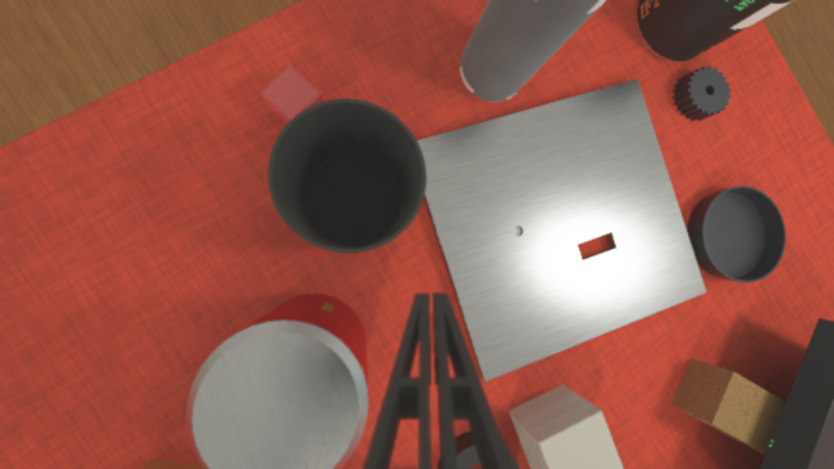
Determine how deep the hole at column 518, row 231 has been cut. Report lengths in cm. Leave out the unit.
0.3
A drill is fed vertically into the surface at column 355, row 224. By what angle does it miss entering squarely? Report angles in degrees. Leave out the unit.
0
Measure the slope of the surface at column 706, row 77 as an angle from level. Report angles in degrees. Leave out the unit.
0
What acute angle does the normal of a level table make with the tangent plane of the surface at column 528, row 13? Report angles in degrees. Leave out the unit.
0
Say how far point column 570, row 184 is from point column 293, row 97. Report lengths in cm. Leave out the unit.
21.3
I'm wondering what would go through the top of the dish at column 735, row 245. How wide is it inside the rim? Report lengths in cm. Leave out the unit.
7.7
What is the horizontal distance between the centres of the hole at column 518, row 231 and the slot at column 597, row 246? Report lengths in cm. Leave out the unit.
6.7
